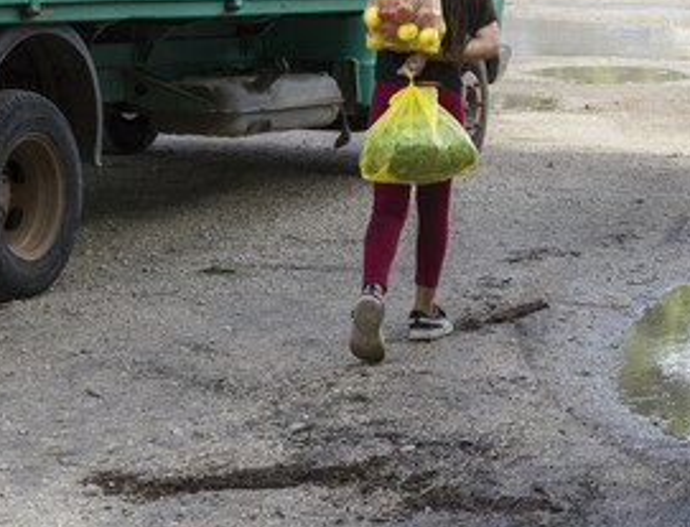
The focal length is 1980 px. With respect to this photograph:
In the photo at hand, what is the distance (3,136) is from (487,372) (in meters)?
2.01

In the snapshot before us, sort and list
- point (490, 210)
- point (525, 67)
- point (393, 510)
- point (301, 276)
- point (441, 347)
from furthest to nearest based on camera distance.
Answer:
1. point (525, 67)
2. point (490, 210)
3. point (301, 276)
4. point (441, 347)
5. point (393, 510)

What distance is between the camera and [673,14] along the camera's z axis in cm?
2134

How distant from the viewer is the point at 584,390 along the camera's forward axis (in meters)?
6.25

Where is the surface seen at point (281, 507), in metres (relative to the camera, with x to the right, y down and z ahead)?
(-0.16, 0.61, 5.03)

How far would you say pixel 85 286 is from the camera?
25.5 ft

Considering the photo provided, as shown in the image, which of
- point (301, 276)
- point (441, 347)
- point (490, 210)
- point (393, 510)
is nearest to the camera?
point (393, 510)

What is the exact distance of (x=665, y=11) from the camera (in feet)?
71.0

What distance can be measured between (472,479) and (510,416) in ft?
2.18

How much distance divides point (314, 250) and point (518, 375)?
2319mm

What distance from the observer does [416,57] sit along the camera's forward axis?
662 cm

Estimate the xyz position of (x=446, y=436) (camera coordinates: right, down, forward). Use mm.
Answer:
(292, 494, 5696)

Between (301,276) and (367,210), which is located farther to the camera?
(367,210)

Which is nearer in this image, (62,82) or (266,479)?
(266,479)

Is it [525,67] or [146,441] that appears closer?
[146,441]

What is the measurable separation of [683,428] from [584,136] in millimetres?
6531

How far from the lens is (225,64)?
379 inches

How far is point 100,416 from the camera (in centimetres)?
589

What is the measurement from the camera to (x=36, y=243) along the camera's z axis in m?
7.59

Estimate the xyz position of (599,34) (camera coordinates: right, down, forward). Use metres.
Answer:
(2.46, -2.21, 18.98)

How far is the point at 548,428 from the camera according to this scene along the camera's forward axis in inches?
228

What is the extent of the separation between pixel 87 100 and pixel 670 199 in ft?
11.0

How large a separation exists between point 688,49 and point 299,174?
773 cm
